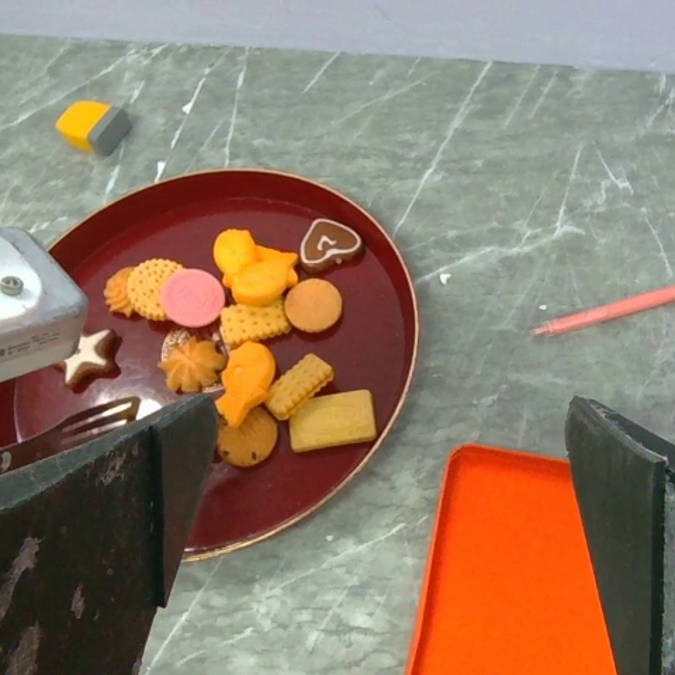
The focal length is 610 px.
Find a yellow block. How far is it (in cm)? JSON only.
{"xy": [90, 125], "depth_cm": 52.9}
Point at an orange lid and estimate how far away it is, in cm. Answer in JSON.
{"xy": [509, 578], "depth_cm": 35.8}
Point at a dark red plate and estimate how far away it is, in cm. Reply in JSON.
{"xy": [378, 338], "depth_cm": 43.6}
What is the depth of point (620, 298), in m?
0.449
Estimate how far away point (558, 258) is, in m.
0.469
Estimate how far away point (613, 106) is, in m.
0.545
